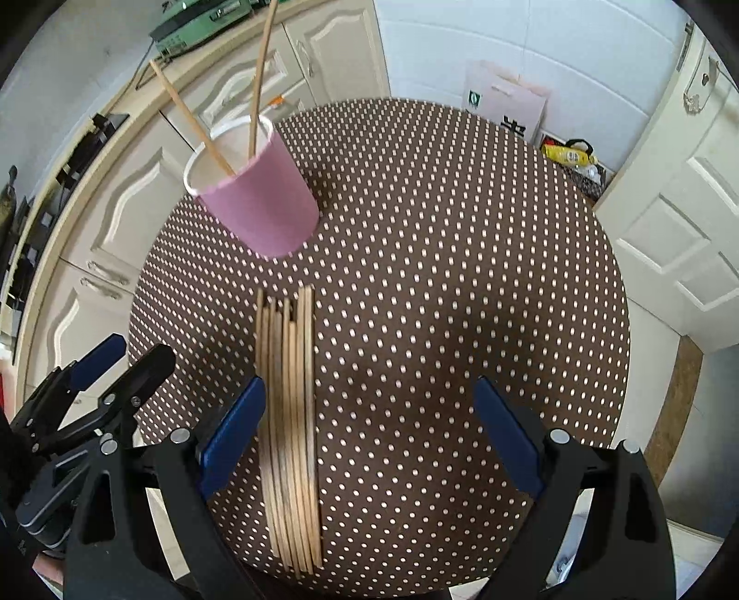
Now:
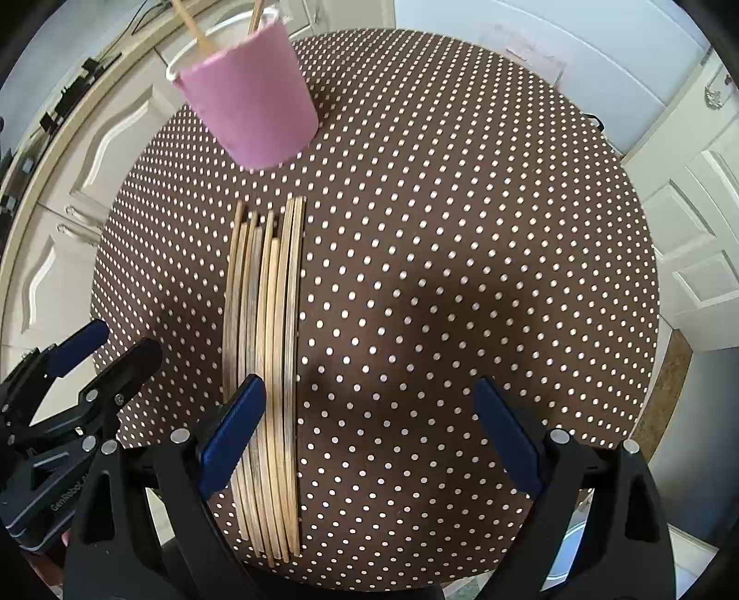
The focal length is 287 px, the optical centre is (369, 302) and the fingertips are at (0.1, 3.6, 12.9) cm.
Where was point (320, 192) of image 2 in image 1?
[326, 280]
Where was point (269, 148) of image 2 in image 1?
[279, 245]
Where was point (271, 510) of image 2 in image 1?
[298, 529]
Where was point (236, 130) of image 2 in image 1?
[251, 233]
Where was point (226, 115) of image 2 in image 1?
[240, 223]
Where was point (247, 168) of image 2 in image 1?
[262, 256]
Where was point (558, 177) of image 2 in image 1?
[541, 226]
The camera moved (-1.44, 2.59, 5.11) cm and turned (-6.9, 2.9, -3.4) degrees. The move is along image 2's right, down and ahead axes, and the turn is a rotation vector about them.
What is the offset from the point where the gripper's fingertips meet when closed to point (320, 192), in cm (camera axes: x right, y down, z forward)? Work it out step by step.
Match in image 1: (326, 280)
Lens distortion: too large to triangulate
Depth ≈ 18.6 cm
Right of the camera ≈ -3.3 cm
Down from the camera ≈ -7.6 cm
Offset = (right, down, depth) - fingertips = (-3.3, -7.6, 18.6) - (0.1, 3.6, 12.9) = (-3.4, -11.2, 5.7) cm
Is that point where the fingertips would close? no
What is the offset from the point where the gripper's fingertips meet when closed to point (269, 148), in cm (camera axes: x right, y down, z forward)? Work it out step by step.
Match in image 1: (279, 245)
Lens distortion: too large to triangulate
Depth ≈ 17.5 cm
Right of the camera ≈ -7.1 cm
Down from the camera ≈ -11.0 cm
Offset = (right, down, depth) - fingertips = (-7.1, -11.0, 17.5) - (0.1, 3.6, 12.9) = (-7.2, -14.6, 4.6) cm
Is that point where the fingertips would close? no
